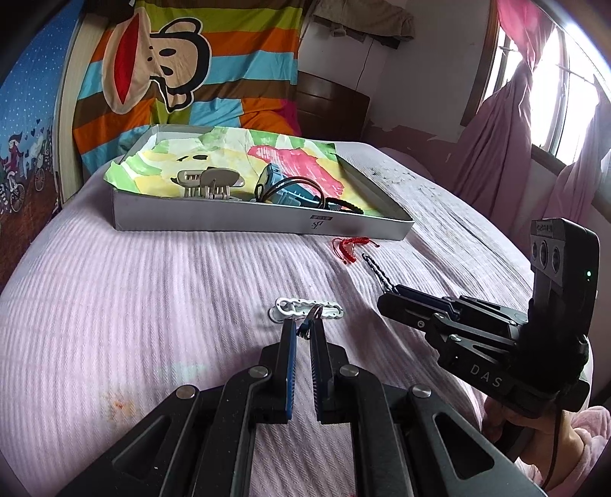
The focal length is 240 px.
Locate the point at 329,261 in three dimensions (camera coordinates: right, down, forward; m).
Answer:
(0.024, -0.004, 0.203)

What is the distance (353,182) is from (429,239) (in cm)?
16.7

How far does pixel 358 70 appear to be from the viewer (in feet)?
4.215

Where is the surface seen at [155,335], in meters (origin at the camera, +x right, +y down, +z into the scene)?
(-0.073, 0.034, 0.098)

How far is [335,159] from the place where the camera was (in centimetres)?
42.3

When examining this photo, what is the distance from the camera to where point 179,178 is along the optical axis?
16.8cm

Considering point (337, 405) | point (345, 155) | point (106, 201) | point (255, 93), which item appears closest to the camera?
point (337, 405)

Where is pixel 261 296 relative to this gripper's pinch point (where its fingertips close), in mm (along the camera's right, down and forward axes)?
(-26, -15, 21)

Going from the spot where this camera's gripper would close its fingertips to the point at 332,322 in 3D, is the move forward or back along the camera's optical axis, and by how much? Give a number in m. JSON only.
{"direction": "forward", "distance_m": 0.028}

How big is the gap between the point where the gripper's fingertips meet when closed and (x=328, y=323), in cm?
3.1

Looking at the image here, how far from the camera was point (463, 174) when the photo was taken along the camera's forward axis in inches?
35.86

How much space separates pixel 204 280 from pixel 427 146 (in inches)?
57.79

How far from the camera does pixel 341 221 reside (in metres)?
0.227

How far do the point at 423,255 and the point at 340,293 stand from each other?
179 millimetres

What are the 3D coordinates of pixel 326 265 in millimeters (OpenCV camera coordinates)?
(21, -1, 199)

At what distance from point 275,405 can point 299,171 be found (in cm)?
35.4

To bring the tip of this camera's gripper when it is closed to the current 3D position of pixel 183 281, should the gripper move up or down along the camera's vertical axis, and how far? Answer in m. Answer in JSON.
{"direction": "up", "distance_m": 0.025}

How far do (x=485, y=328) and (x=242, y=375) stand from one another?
17.5 cm

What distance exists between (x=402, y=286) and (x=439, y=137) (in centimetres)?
135.6

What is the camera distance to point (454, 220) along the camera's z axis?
392 millimetres

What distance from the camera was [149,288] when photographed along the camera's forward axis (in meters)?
0.116

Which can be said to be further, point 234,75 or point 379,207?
point 234,75

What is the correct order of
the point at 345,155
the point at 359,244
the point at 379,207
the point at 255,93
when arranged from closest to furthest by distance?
the point at 359,244 → the point at 379,207 → the point at 345,155 → the point at 255,93

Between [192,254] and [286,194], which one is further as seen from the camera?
[286,194]

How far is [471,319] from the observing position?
0.483ft

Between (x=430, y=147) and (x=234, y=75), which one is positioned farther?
(x=430, y=147)

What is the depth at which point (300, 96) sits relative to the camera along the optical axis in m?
1.310
